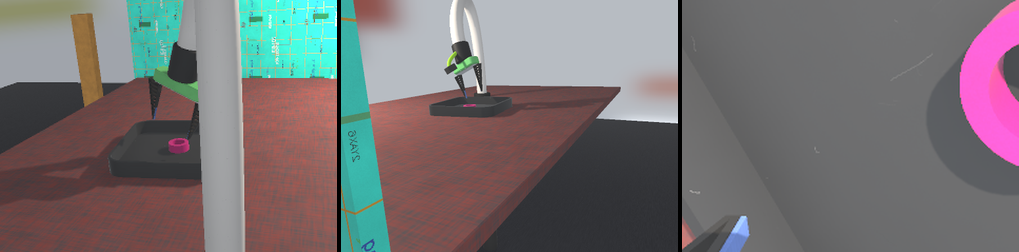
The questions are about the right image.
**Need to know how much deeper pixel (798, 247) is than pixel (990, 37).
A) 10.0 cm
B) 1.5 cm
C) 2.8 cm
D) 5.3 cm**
A)

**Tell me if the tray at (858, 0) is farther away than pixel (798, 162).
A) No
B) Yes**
A)

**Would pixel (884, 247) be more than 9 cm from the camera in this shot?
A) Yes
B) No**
A)

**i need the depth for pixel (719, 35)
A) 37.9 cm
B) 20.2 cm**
B)

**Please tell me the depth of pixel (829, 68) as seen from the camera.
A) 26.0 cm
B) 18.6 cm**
B)

